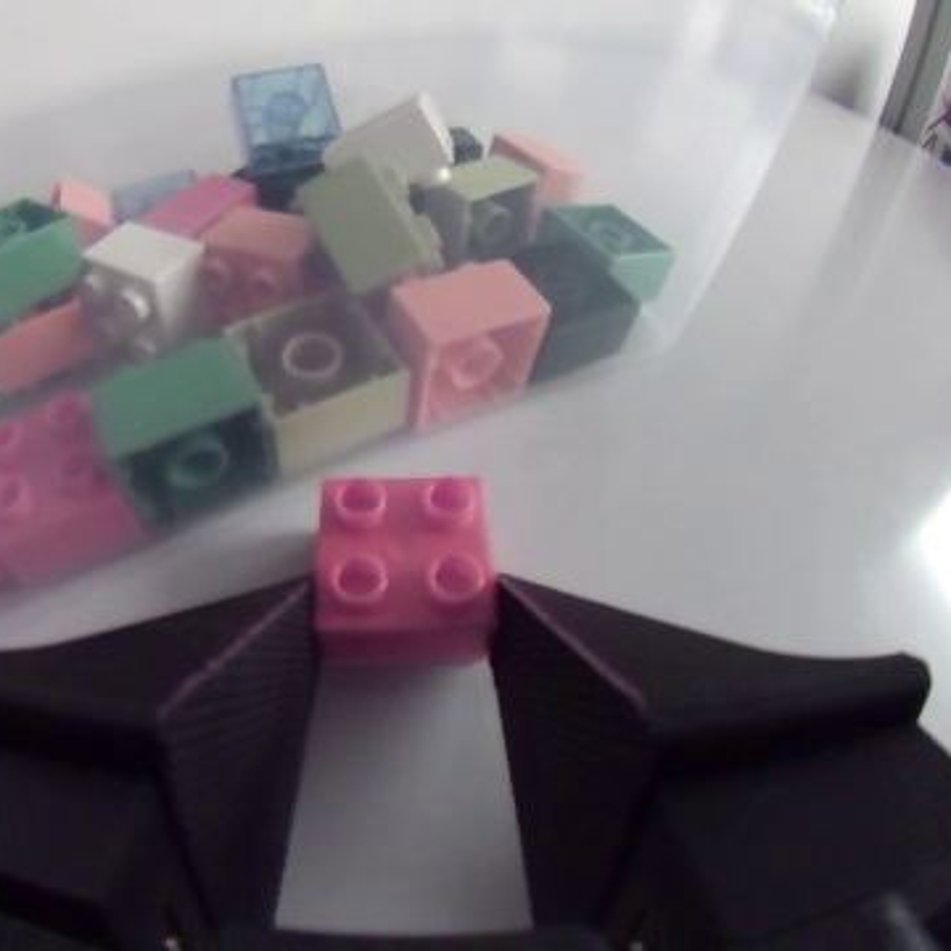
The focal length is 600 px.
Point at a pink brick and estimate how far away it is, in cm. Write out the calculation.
Location: (408, 558)
Edge pixels: (404, 479), (404, 664)
Apparent size = 664 - 479 = 185 px
Real size ≈ 3.4 cm
Distance from the camera = focal length · real size / apparent size = 600 · 3.4 / 185 = 11.0 cm
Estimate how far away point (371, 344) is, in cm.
11.5
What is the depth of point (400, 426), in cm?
14.0
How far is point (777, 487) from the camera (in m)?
0.14
